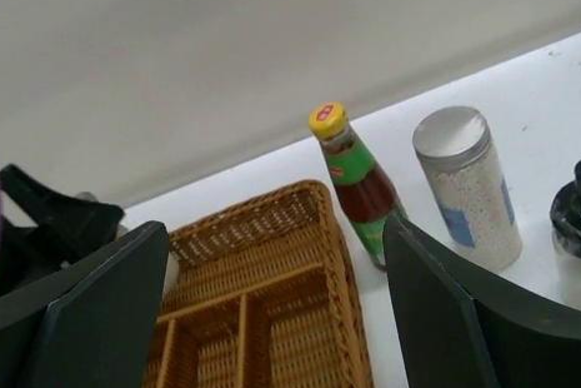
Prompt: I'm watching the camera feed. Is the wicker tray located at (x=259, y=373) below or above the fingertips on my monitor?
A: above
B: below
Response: B: below

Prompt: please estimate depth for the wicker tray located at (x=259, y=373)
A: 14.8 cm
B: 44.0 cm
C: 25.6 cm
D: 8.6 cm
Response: B: 44.0 cm

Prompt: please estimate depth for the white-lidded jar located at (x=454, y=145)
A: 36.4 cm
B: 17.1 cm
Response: A: 36.4 cm

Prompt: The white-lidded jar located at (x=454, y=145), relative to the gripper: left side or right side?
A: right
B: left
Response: A: right

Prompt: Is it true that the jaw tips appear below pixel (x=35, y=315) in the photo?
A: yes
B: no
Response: B: no

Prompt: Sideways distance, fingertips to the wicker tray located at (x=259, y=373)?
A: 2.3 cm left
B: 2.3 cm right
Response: A: 2.3 cm left

